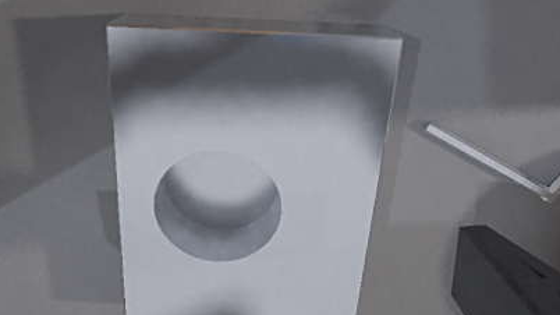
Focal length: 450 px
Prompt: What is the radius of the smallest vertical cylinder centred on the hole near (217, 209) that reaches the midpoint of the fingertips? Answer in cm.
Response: About 0.2 cm

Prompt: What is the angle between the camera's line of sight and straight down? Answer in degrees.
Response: About 26°

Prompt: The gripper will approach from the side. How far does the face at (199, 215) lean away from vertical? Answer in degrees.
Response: About 89°

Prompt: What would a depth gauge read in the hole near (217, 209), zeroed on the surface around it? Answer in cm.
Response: About 1.5 cm

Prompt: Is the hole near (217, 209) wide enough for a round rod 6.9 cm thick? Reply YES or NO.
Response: NO

